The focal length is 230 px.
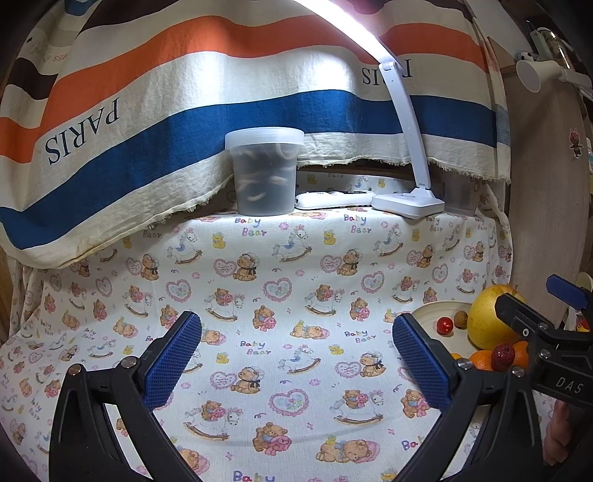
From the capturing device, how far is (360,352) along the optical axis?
23.8 cm

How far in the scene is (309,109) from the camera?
0.905 feet

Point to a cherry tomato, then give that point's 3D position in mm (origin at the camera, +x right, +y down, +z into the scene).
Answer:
(445, 325), at (197, 102, 238)

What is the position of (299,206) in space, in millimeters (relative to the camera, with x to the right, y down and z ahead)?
(6, -56, 312)

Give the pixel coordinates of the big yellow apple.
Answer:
(486, 315)

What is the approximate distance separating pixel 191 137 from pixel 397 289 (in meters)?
0.34

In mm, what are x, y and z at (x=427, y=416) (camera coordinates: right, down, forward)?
(120, 153, 136)

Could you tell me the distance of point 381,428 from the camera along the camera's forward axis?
0.452ft

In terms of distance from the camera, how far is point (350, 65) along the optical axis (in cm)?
25.3

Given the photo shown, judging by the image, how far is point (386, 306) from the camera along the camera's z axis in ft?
1.02

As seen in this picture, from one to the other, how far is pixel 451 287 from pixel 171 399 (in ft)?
1.40

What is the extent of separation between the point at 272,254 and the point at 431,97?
32.9 cm

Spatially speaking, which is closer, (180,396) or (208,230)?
(180,396)

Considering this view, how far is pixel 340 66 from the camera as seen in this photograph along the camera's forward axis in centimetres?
24.5

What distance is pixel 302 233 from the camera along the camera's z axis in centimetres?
27.0

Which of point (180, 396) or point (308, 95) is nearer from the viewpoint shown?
point (180, 396)

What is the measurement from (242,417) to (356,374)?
0.404ft

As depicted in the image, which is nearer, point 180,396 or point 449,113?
point 180,396

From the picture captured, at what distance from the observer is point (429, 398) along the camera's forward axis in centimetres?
6.1
